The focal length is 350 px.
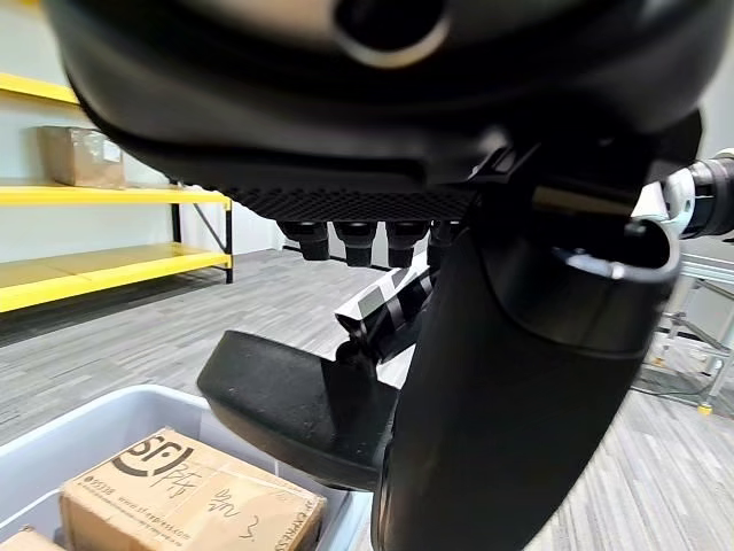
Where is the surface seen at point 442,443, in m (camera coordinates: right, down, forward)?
(0.014, 0.034, 0.076)

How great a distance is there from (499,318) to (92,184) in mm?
2055

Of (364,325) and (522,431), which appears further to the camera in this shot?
(364,325)

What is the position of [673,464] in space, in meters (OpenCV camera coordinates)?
(1.066, 0.627, 1.240)

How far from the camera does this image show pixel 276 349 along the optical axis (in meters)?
0.197

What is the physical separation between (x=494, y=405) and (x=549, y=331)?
19mm

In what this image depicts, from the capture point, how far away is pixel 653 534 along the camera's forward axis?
37.04 inches

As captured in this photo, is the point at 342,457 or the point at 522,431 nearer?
the point at 522,431

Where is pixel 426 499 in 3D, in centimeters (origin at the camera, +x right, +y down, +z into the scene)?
(1.1, 5.0, 8.3)

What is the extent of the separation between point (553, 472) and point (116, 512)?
0.517m

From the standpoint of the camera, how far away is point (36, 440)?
421mm

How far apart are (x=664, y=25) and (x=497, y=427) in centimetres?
6.7

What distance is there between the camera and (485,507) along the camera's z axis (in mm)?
79

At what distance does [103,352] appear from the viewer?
4.406 ft

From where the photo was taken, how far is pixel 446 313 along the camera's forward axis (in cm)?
7.4

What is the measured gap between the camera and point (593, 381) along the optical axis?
6.3cm

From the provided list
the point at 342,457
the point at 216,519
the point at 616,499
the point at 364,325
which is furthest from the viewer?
the point at 616,499

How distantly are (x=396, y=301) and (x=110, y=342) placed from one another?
162.1cm

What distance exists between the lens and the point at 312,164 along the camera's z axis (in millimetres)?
62

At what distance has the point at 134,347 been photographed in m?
1.417

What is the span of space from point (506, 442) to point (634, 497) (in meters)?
1.393

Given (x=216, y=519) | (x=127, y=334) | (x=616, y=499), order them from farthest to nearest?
(x=127, y=334) → (x=616, y=499) → (x=216, y=519)

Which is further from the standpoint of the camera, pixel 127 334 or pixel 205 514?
pixel 127 334
